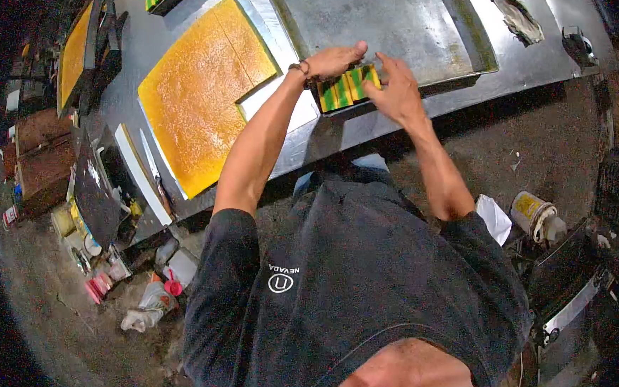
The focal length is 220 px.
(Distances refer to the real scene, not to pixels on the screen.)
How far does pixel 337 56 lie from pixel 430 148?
20.9 cm

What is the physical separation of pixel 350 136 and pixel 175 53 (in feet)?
1.77

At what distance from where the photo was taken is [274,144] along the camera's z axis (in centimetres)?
31.1

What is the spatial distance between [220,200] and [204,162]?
309 millimetres

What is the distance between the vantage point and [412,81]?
0.956 ft

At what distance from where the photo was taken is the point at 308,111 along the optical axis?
480mm

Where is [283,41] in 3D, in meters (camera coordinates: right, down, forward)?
(-0.068, -0.353, 0.414)

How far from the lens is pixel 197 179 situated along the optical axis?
0.56 m

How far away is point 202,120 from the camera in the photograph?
1.603 feet

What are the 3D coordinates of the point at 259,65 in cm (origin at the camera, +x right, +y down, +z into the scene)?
(-11.7, -28.9, 42.6)

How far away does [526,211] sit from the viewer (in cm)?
97.5

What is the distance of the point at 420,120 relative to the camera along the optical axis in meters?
0.30

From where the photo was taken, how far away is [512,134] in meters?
1.01

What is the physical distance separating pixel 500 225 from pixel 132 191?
6.648 feet

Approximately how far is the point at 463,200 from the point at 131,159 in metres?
0.96

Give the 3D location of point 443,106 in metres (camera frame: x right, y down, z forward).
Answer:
(0.323, -0.211, 0.423)

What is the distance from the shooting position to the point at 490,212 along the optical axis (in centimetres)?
110.3
